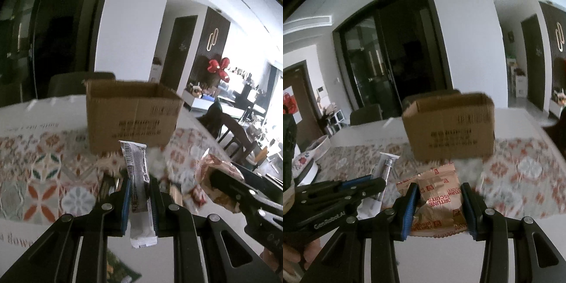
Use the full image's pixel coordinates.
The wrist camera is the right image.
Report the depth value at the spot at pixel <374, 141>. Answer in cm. around 62.8 cm
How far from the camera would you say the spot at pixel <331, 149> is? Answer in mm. around 737 mm
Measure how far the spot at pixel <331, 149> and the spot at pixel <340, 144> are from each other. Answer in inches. around 2.9 in
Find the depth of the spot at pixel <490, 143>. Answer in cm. around 32.0 cm
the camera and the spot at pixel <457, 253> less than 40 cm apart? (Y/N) Y
